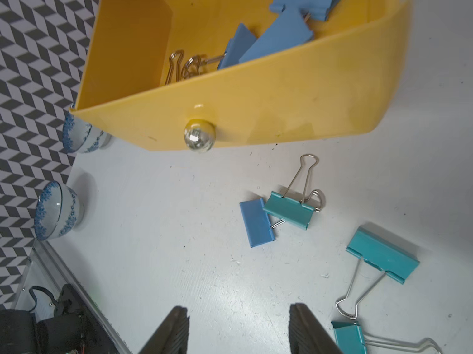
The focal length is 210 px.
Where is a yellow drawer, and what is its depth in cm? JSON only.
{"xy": [318, 90], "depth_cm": 9.5}
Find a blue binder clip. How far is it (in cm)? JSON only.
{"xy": [368, 247], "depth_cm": 19.1}
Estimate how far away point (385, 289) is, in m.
0.188
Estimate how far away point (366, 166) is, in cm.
21.1
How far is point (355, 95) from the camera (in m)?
0.095
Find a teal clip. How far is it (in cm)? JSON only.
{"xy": [293, 212], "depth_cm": 22.0}
